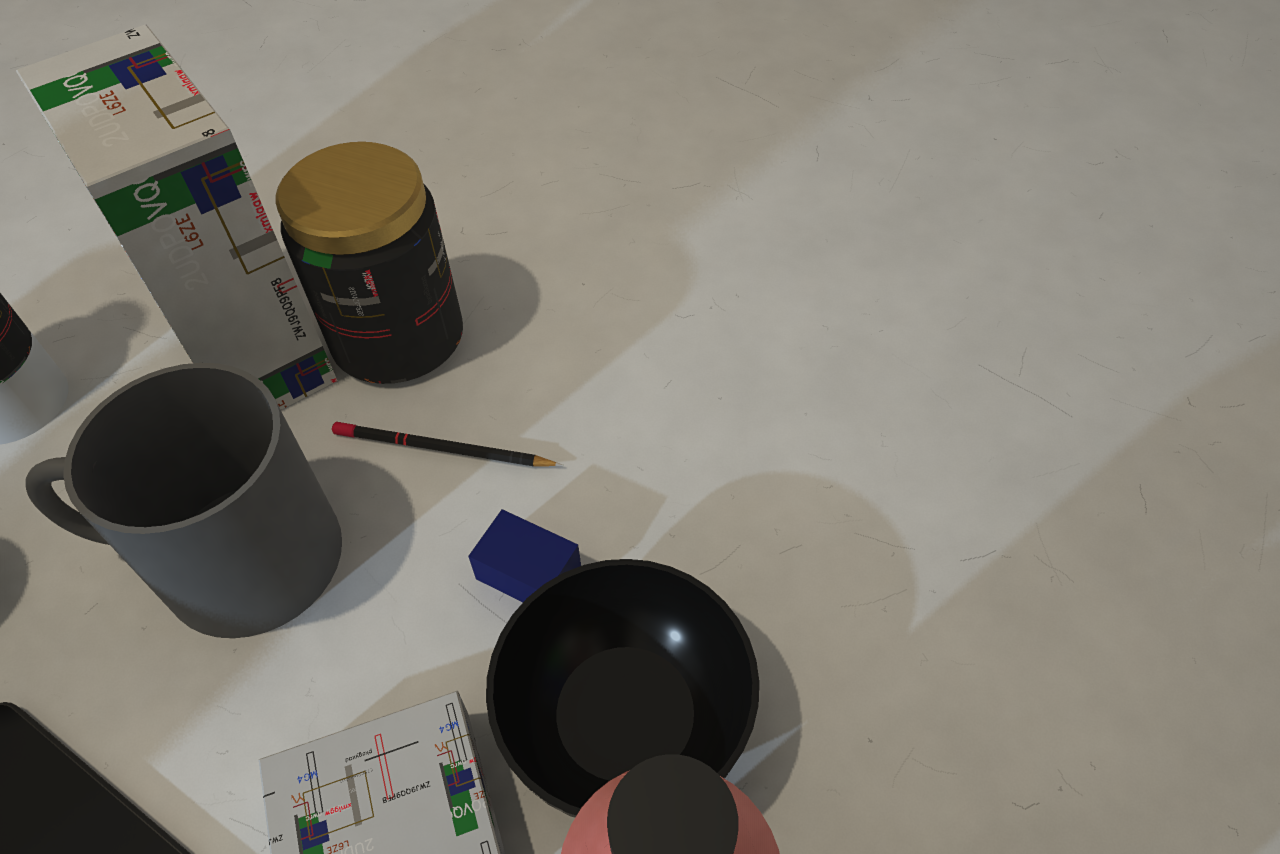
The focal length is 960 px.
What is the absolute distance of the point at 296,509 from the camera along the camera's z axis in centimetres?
43.0

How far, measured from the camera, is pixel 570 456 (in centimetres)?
52.0

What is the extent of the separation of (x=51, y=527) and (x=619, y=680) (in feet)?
1.013

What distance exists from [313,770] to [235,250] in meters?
0.240

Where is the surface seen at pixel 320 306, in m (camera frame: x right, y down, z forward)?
(-0.168, -0.063, 0.505)

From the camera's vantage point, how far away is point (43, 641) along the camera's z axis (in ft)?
1.513

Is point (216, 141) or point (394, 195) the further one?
point (394, 195)

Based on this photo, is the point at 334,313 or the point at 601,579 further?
the point at 334,313

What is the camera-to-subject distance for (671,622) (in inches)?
17.51

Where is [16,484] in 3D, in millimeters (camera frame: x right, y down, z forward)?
(-335, 31, 516)

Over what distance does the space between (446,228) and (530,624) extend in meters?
0.307

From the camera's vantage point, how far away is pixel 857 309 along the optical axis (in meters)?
0.581

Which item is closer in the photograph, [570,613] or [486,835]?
[486,835]

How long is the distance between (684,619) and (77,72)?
14.78 inches

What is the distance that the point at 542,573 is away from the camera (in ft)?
1.482

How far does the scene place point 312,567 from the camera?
0.458 m

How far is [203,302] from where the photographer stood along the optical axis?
0.464 m
